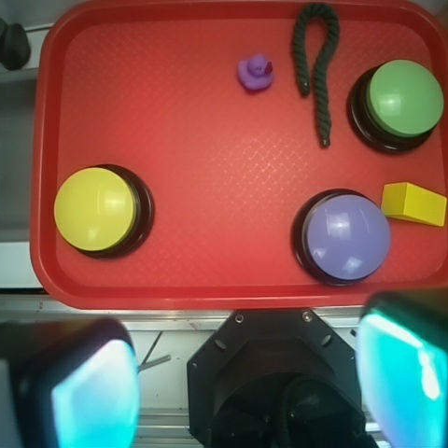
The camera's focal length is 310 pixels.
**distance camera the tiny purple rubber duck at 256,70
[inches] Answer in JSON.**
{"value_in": 11.3}

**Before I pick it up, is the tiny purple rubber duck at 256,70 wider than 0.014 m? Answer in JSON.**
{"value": true}

